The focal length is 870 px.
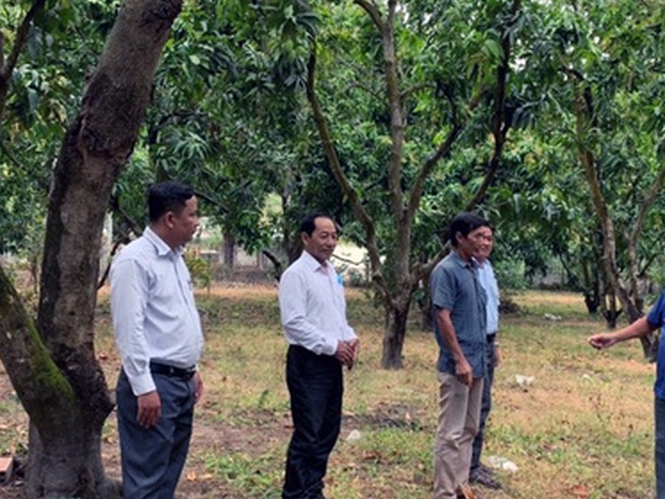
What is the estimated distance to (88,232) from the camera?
443 centimetres

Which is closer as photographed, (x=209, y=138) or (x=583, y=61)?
(x=583, y=61)

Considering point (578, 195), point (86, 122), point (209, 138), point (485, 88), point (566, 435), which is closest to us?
point (86, 122)

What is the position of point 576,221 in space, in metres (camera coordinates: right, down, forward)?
(4.03, -0.46, 14.12)

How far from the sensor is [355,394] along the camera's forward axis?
9.62 meters

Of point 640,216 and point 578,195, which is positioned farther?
point 578,195

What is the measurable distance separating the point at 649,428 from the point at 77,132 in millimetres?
6152

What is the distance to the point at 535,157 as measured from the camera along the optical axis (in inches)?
469

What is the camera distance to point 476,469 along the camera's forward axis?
19.6 feet

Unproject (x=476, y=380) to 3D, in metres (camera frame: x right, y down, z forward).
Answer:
(0.90, 0.81, 5.34)

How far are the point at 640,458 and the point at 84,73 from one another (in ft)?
23.2

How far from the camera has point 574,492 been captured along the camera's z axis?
5.78 meters

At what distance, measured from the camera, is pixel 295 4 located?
6802 mm

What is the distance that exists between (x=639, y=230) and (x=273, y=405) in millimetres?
7796

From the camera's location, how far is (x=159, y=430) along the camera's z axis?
12.3ft

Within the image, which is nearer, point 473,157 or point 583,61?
point 583,61

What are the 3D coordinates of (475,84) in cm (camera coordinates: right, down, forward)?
(160, -184, 961)

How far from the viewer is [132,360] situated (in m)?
3.60

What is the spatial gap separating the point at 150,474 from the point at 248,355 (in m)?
9.29

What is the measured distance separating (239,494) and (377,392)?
4.66 m

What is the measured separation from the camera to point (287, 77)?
8608mm

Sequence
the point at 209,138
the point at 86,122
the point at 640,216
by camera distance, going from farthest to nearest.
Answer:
1. the point at 640,216
2. the point at 209,138
3. the point at 86,122

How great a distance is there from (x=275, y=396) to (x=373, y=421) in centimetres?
154
